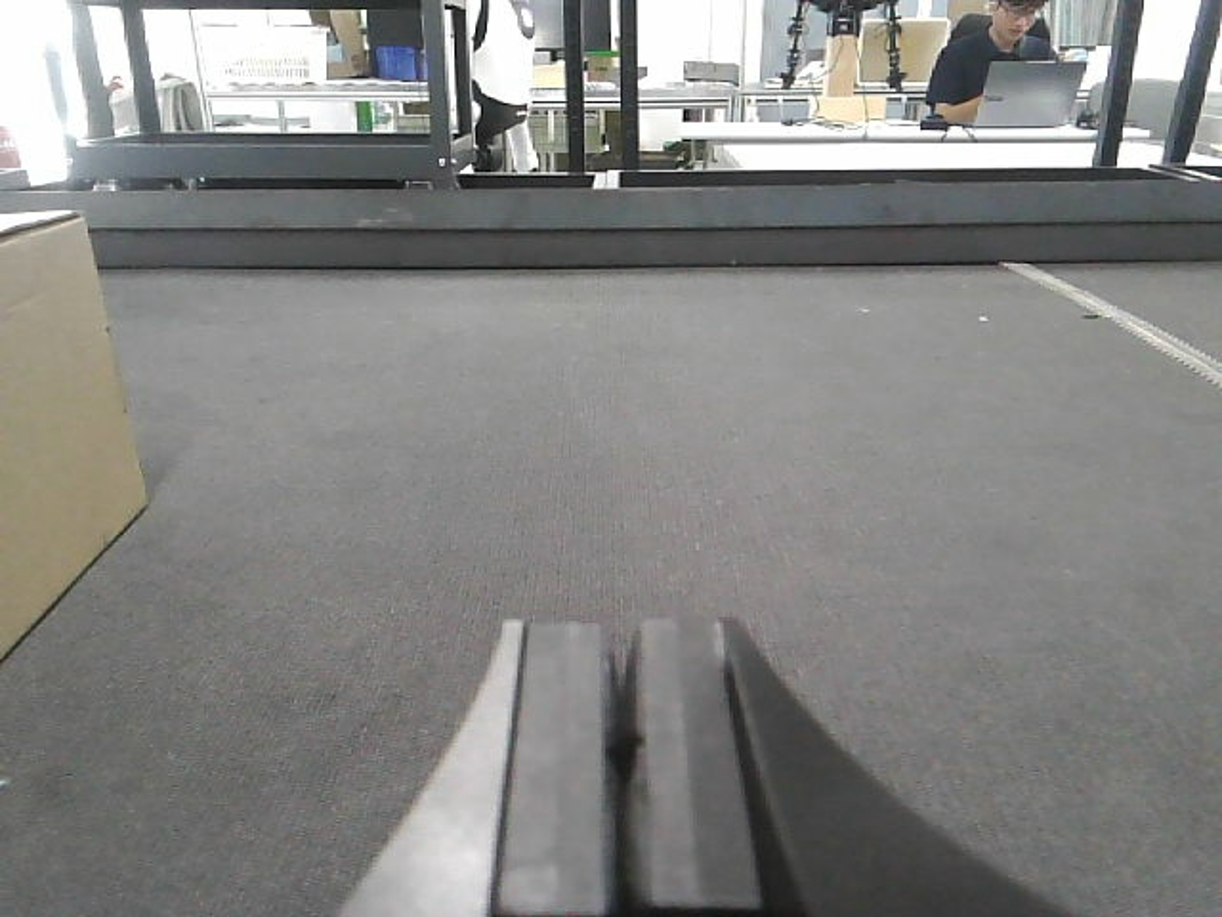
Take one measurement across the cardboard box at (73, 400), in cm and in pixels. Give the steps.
Actual size ≈ 16.4 cm
Opposite edges: (73, 214), (73, 581)
Size in pixels = 581 - 214 = 367 px
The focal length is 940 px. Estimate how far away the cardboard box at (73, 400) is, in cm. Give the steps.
Distance = focal length × actual size / size in pixels = 940 × 16.4 / 367 = 42.0 cm
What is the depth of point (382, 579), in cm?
42.0
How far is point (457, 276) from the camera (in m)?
0.933
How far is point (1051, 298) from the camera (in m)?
0.830
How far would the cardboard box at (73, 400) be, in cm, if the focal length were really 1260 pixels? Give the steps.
Distance = focal length × actual size / size in pixels = 1260 × 16.4 / 367 = 56.3 cm
